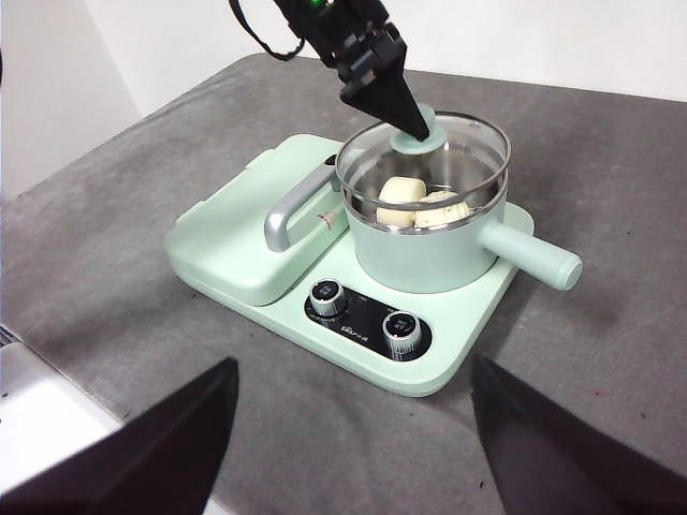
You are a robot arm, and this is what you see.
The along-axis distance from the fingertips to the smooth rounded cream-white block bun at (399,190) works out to 36.1 centimeters.
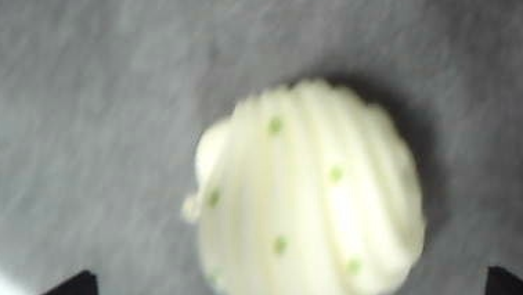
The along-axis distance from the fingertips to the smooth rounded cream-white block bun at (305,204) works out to 1.7 centimeters.
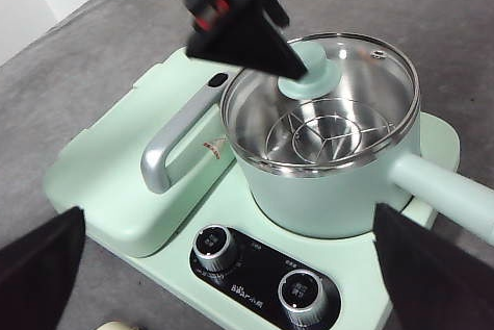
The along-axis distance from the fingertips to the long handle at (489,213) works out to 13.9 centimeters.
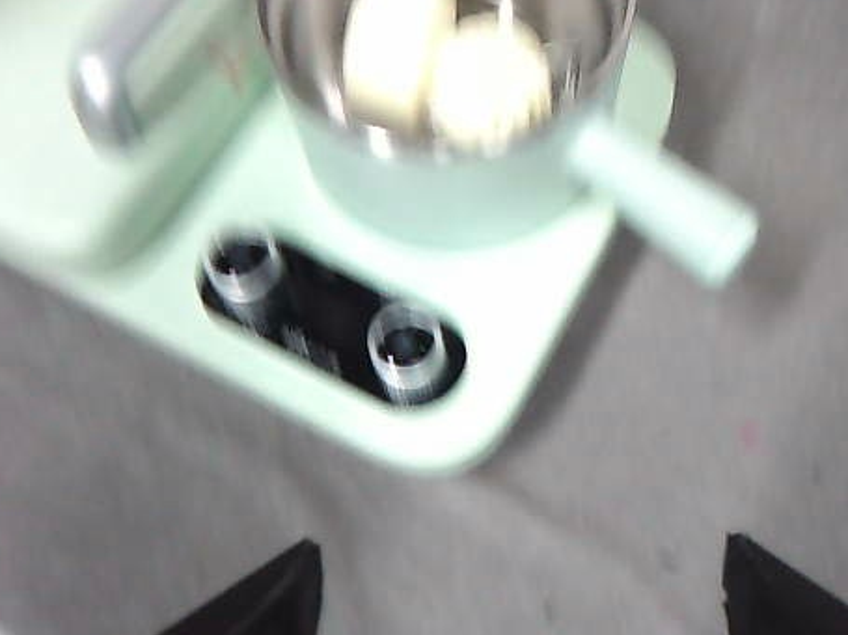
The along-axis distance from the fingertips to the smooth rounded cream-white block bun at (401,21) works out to 28.4 centimeters.
